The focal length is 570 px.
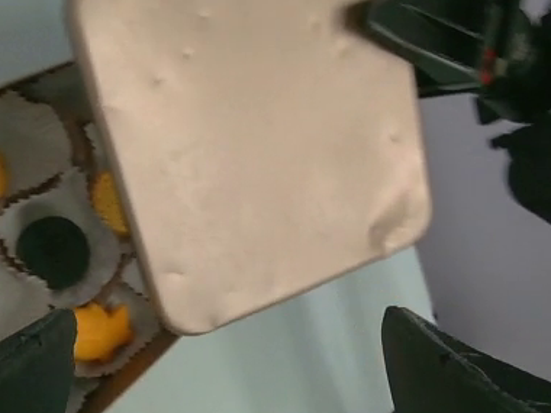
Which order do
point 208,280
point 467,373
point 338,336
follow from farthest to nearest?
point 338,336, point 208,280, point 467,373

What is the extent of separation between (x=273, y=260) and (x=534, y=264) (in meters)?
0.583

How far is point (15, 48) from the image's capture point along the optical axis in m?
0.372

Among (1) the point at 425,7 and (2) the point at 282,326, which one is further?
(2) the point at 282,326

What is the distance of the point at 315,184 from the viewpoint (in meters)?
0.290

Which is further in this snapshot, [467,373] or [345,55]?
[345,55]

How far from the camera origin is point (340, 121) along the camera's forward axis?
0.979 ft

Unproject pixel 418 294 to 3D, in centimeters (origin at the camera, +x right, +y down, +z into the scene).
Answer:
(18.7, 11.7, 75.2)

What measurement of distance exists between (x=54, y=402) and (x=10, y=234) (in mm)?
226

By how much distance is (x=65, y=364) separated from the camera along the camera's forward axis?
0.134 m

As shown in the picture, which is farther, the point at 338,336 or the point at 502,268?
the point at 502,268

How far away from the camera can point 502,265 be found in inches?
30.56

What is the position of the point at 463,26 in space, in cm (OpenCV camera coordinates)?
(10.9, -10.4, 34.8)

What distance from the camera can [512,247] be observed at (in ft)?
2.506

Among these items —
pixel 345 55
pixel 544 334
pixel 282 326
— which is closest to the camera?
pixel 345 55

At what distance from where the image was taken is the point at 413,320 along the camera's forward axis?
129mm

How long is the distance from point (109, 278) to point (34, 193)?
75 millimetres

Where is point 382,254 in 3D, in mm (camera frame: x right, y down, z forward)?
(60, 28, 327)

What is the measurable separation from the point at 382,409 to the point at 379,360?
0.055 m

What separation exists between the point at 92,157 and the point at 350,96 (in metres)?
0.180

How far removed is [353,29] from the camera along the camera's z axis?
0.306m

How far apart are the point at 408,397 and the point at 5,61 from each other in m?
0.344

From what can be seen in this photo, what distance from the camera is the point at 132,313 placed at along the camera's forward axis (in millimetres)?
377
